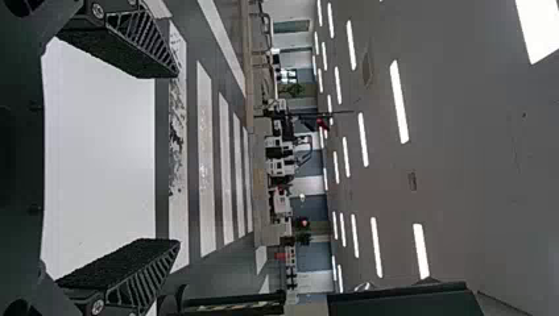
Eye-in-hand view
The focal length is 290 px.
the spot at column 368, row 173 camera range: 6.49 m
measured depth of the spot at column 418, row 59: 3.60 m
the spot at column 235, row 148 z-depth: 5.13 m
the spot at column 170, row 138 z-depth: 2.48 m
